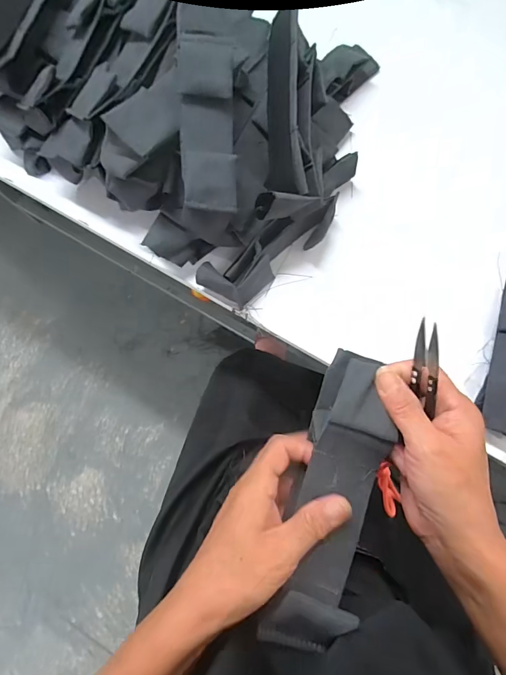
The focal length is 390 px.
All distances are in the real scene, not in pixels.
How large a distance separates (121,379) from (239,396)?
79.9 cm

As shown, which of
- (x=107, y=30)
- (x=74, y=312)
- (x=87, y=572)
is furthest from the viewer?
(x=74, y=312)

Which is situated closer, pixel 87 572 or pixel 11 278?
pixel 87 572

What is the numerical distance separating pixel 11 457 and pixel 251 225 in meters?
1.22

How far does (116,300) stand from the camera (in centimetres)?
127.5

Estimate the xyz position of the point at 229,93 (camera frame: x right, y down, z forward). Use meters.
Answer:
(-0.020, -0.212, 0.343)

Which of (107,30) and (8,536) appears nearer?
(107,30)

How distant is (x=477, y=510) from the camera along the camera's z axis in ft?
0.73

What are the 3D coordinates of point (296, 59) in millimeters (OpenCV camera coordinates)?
(38, -246, 348)

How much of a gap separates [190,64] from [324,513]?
0.36 m

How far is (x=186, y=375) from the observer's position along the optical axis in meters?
1.21

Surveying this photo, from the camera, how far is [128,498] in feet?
3.84

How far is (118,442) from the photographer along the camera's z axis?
3.889 feet

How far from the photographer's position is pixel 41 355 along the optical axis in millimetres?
1281

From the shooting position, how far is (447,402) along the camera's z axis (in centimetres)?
24.3

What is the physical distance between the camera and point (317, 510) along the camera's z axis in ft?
0.79

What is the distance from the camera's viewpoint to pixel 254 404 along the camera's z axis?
54.1 cm

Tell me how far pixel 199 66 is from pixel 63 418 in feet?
3.77

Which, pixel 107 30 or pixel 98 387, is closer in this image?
pixel 107 30

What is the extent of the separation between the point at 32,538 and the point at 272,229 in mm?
1273

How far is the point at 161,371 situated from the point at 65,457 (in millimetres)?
392

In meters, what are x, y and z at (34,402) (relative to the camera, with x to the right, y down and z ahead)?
(-0.695, 0.208, 1.251)

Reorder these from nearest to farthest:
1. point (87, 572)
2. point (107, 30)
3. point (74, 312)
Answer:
point (107, 30), point (87, 572), point (74, 312)
